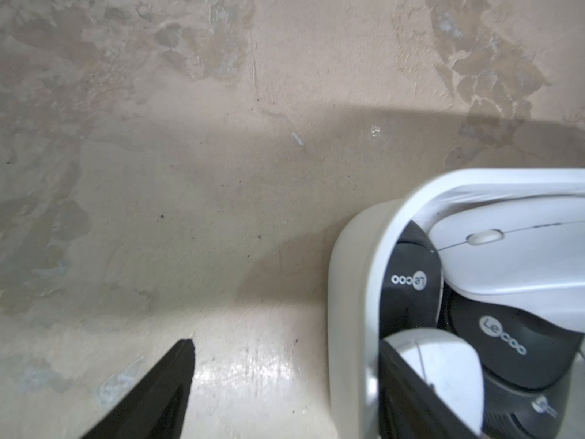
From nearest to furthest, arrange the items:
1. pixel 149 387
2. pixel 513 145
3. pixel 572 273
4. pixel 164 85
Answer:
pixel 149 387 < pixel 572 273 < pixel 164 85 < pixel 513 145

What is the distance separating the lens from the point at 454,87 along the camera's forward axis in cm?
16.8

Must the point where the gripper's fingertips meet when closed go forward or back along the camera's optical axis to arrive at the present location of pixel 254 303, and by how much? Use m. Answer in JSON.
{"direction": "forward", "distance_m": 0.040}

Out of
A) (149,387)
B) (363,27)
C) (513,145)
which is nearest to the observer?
(149,387)

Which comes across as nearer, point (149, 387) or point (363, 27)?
point (149, 387)

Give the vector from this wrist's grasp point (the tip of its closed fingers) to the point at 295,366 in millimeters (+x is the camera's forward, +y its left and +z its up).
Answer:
(45, -5, -30)

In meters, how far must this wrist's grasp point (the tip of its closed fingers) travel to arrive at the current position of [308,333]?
0.050

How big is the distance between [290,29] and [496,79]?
15.0 cm

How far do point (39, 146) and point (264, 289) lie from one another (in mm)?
129

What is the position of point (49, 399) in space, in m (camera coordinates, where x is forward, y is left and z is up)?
(0.114, 0.115, -0.080)

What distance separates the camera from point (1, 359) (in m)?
0.109

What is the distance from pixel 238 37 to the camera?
5.30 inches

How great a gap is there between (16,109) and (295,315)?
0.169 m

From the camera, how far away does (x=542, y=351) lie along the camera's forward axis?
11.5cm

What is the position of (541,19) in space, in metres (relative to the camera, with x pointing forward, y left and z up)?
(0.187, -0.186, 0.140)

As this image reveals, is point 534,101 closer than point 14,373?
No

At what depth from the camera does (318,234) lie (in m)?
0.145

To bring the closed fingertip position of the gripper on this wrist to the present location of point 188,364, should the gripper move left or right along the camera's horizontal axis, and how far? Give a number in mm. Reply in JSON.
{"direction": "left", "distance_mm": 35}

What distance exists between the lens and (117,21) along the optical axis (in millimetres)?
120

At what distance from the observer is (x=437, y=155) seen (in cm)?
16.5

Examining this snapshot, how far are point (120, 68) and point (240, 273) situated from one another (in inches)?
4.61

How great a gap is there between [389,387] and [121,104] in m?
0.163

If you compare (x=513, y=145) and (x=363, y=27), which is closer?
(x=363, y=27)

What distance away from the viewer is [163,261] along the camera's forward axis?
4.94 inches

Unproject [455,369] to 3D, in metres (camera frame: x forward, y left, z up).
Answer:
(0.091, -0.058, -0.050)

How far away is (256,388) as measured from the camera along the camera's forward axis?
0.448 ft

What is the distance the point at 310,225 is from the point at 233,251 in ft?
0.150
